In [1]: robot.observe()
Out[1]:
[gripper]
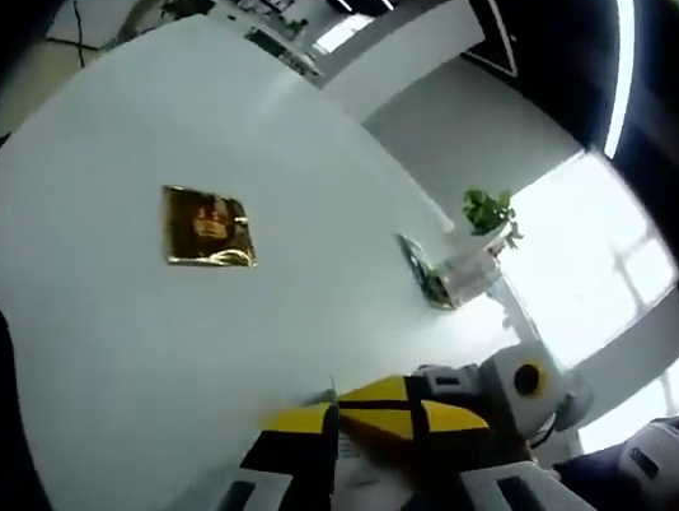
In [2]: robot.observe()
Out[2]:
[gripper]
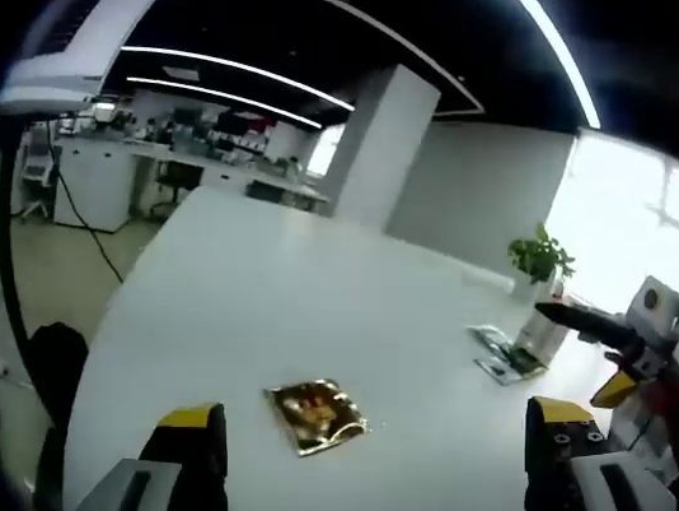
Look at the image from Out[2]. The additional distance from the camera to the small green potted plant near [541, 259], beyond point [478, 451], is 31.1 inches.
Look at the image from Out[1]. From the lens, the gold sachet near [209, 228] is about 6.3 inches away.
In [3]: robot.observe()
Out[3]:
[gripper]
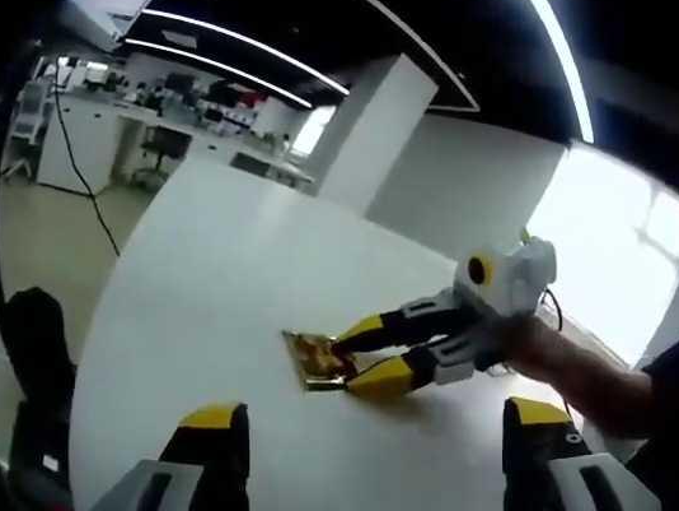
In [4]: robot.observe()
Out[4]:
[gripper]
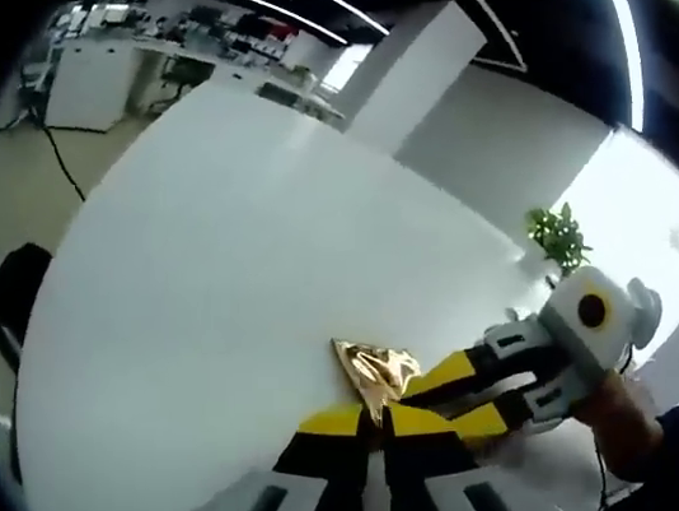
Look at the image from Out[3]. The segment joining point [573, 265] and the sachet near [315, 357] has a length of 108.6 inches.
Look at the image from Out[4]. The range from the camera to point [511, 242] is 58.7 inches.
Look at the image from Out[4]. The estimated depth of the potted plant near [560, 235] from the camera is 34.1 inches.
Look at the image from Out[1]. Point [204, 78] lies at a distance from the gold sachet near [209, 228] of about 11.0 inches.
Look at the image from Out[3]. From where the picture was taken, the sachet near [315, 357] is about 8.2 inches away.
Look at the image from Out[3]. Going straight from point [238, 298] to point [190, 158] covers 29.7 inches.
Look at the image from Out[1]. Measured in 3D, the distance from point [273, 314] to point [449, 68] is 169.2 inches.
